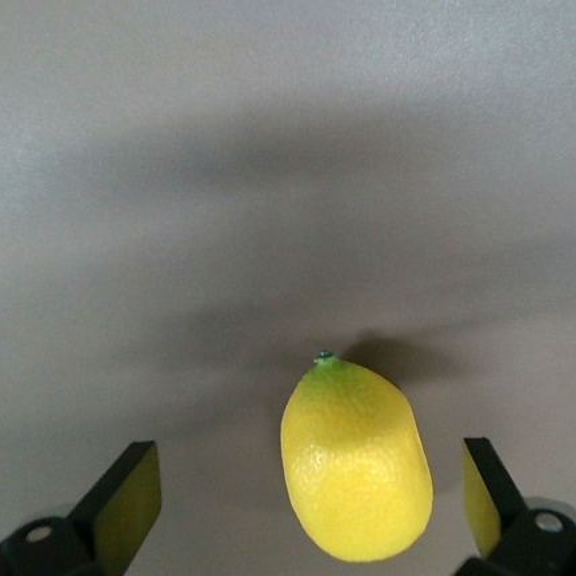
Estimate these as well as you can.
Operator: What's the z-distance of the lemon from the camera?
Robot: around 19.8 cm
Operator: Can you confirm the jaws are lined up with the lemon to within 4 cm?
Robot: yep
